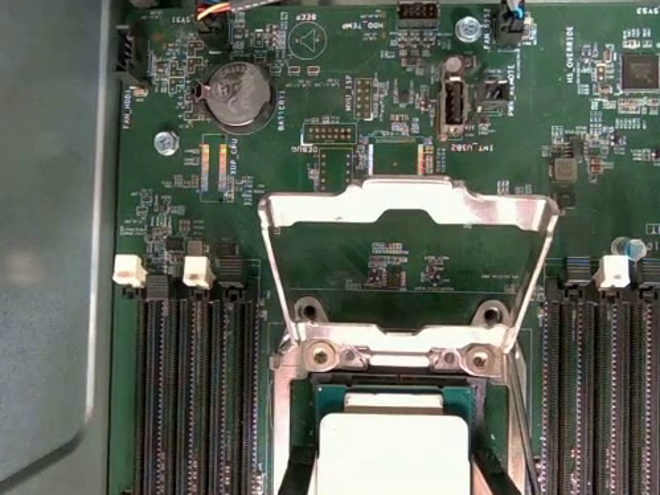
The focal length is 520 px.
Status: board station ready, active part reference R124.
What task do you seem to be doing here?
I seem to be installing or removing a processor in a socket on a circuit board.
Let me know the depth of the green motherboard located at column 332, row 78. (Unit: centimetres)
The green motherboard located at column 332, row 78 has a depth from the camera of 16.4 cm.
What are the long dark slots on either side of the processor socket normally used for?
They are normally used to hold memory modules.
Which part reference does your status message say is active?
The active part reference is R124.
Guess how far point column 11, row 174 is from the lens. (Unit: centimetres)
The distance between the lens and point column 11, row 174 is 12.9 cm.
For the log: distance between the green motherboard located at column 332, row 78 and point column 296, row 313? (Unit: centimetres)
The vector from the green motherboard located at column 332, row 78 to point column 296, row 313 has a length of 7.4 cm.
Depth to point column 296, row 313, please. (Unit: centimetres)
The camera sees point column 296, row 313 at a depth of 16.2 cm.
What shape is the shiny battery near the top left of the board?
The battery is round and flat, like a coin.
